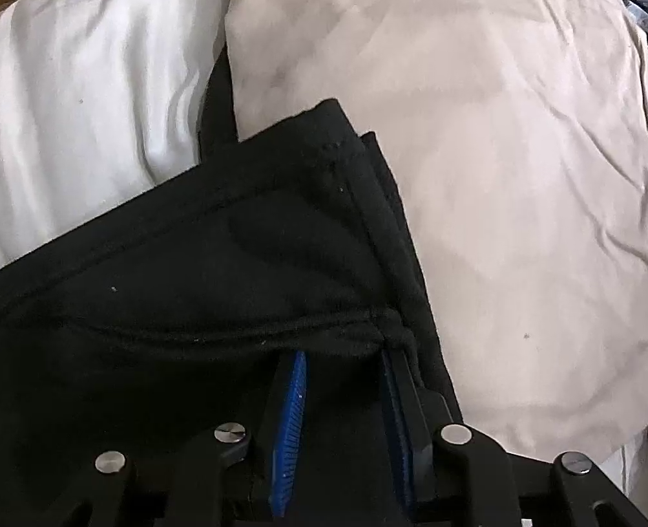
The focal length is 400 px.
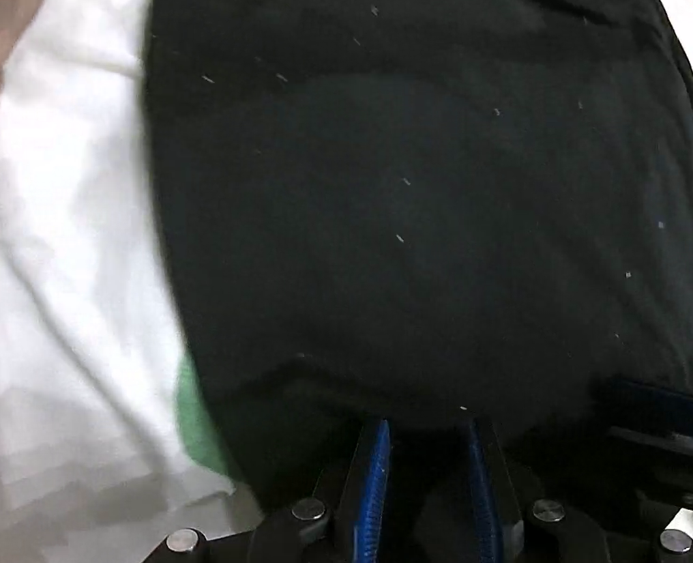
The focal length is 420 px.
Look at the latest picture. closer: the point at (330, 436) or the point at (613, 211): The point at (330, 436).
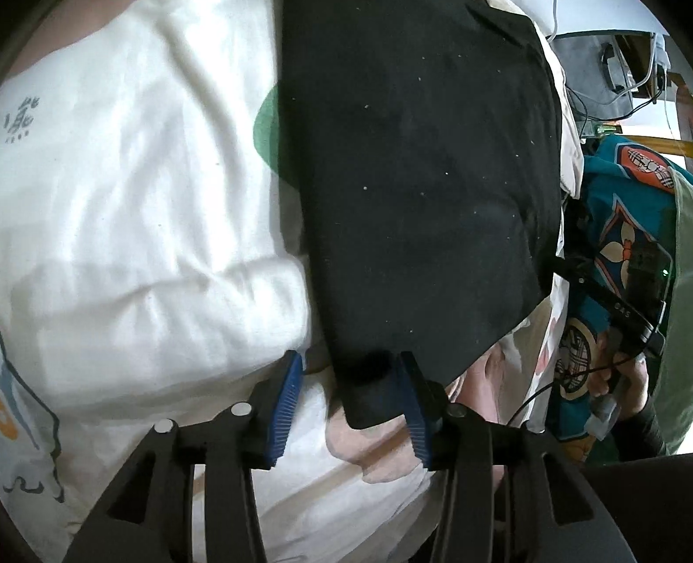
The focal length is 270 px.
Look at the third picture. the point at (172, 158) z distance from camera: 3.2 inches.
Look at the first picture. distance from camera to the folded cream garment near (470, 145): 5.7 inches.
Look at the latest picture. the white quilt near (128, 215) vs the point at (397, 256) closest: The white quilt near (128, 215).
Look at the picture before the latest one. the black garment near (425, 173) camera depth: 5.2 inches.
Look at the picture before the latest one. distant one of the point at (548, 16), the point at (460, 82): The point at (548, 16).
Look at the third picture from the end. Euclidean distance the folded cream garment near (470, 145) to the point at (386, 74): 1.7 inches.
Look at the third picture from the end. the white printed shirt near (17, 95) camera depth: 5.8 inches.
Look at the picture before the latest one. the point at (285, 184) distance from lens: 4.9 inches.
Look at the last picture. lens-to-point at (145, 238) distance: 3.1 inches.
